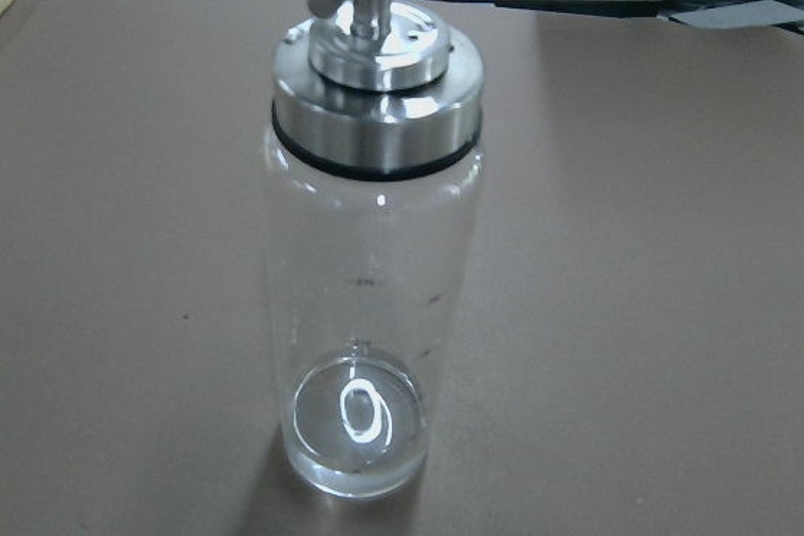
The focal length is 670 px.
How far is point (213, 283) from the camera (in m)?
0.318
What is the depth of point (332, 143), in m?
0.146
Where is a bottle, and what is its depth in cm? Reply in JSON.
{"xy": [372, 139], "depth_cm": 14.5}
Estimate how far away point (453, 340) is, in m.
0.304
